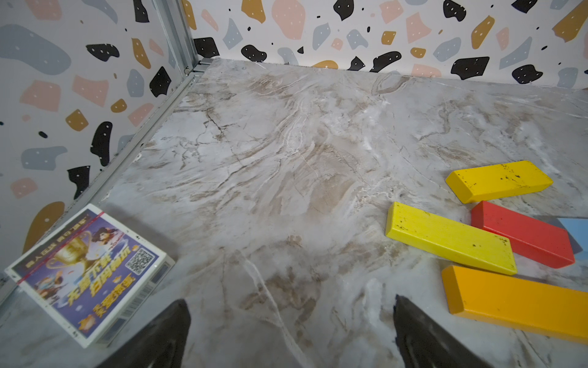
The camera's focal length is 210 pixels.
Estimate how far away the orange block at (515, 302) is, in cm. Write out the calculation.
Real span: about 3.4 cm
Edges: (511, 327), (520, 278)
Apparent span = sqrt((520 - 511)^2 + (327 - 278)^2) = 50 px
Depth = focal length * real span / apparent span = 210 * 3.4 / 50 = 14.3 cm
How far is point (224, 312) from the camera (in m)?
0.148
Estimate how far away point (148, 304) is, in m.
0.151
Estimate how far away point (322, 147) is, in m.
0.254
